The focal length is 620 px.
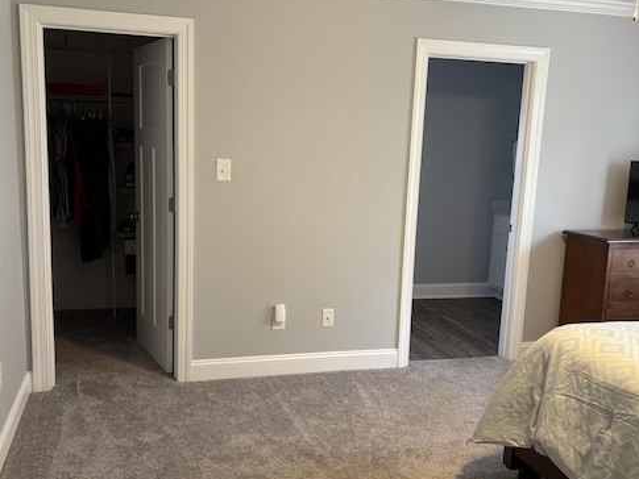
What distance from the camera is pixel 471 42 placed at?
376cm

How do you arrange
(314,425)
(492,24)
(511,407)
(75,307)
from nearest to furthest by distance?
1. (511,407)
2. (314,425)
3. (492,24)
4. (75,307)

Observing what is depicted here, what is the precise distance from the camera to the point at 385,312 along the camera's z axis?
3929 mm

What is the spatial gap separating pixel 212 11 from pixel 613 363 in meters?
2.58

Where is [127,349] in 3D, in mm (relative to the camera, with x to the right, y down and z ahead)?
(-1280, 732, 4082)

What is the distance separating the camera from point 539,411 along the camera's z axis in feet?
8.10

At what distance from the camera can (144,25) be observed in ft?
10.6

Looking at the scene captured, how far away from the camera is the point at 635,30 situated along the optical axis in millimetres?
4066

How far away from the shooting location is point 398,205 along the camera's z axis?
3.83 m

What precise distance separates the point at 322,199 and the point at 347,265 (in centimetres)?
44

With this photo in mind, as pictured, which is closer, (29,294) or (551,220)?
(29,294)

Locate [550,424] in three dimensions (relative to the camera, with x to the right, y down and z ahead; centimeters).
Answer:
(88, 71, 239)

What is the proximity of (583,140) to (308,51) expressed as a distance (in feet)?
6.30

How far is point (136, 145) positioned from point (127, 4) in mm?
989

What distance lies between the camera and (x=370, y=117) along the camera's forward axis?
3682mm

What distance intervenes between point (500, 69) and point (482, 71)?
168 millimetres

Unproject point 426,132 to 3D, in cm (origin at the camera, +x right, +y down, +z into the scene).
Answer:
(96, -96, 558)

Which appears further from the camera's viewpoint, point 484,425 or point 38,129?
point 38,129

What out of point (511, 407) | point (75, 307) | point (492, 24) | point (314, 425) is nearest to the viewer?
point (511, 407)

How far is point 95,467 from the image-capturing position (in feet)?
8.64

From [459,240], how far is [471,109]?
1.20 meters

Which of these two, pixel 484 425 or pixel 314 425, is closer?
pixel 484 425

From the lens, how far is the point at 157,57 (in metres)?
3.52
